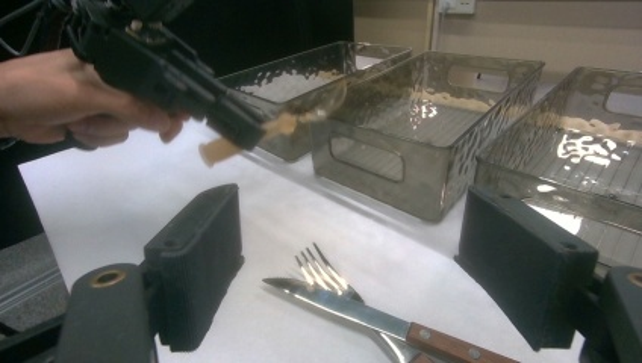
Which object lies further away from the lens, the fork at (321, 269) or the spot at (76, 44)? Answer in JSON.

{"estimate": "fork at (321, 269)"}

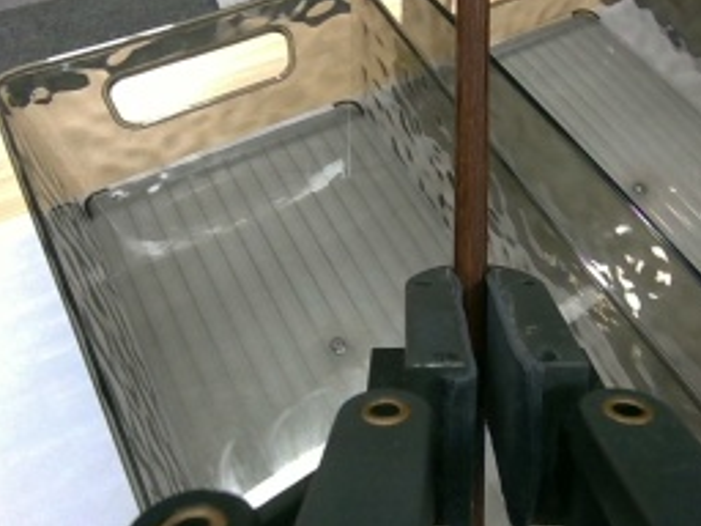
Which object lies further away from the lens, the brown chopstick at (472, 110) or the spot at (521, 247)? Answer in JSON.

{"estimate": "spot at (521, 247)"}

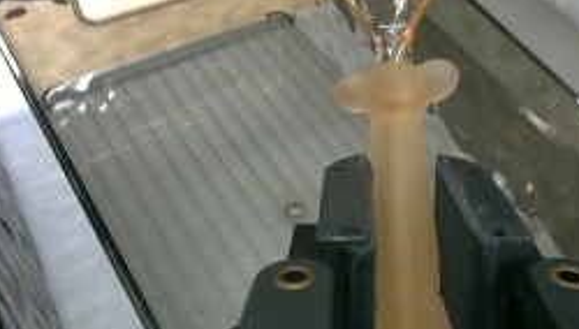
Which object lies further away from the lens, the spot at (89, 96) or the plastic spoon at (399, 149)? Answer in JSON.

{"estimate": "spot at (89, 96)"}

